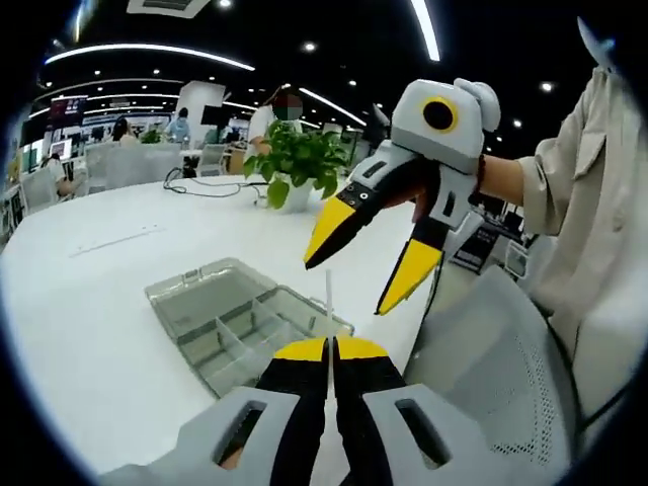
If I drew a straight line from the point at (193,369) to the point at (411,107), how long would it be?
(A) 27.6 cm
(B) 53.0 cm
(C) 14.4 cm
A
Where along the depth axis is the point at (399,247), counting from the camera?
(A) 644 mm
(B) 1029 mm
A
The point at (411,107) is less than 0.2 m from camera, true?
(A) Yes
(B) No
A
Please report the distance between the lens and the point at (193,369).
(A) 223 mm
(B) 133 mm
B
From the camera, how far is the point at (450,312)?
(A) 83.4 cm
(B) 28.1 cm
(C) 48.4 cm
B
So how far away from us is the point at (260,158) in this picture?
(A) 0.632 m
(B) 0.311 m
A
